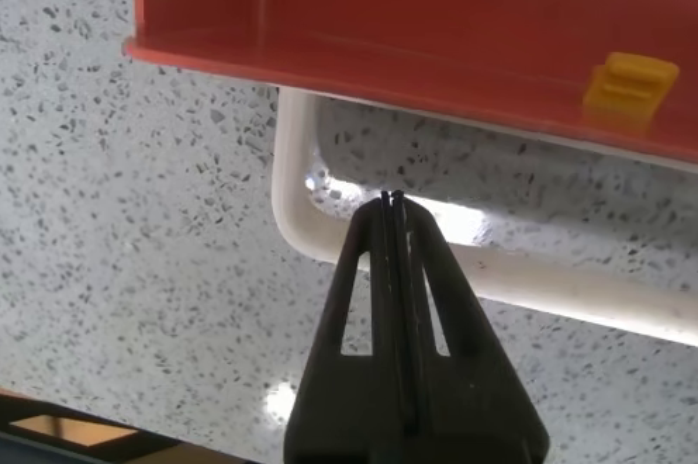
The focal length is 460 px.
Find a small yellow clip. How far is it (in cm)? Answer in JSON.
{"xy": [631, 89], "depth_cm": 11.8}
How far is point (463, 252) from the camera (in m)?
0.162
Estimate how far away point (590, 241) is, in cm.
15.5
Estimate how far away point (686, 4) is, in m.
0.120
